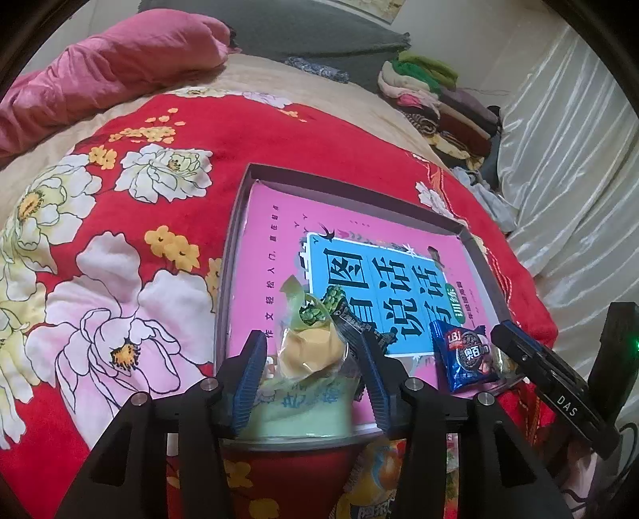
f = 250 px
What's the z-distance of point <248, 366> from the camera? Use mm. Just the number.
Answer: 88
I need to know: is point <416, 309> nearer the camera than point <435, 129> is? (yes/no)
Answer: Yes.
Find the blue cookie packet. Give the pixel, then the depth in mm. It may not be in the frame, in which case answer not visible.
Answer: <463, 355>, 172 mm
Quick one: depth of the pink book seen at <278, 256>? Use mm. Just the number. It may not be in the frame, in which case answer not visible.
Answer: 197
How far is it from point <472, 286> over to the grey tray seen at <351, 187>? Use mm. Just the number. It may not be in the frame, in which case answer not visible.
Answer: 198
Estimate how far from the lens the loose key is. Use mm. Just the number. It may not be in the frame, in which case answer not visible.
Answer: not visible
